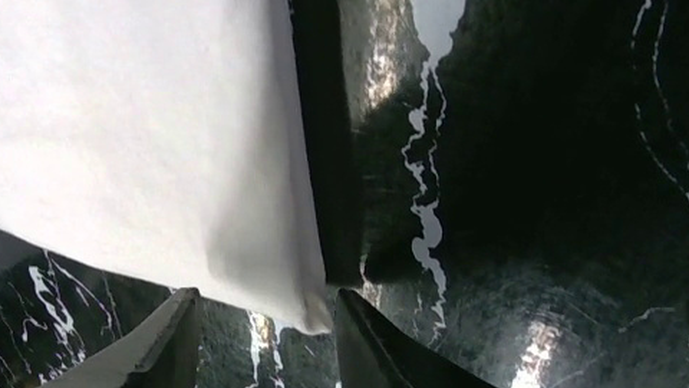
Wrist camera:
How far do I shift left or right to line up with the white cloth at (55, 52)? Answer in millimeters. 54 millimeters to the left.
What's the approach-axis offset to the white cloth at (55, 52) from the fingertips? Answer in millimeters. 46 millimeters.
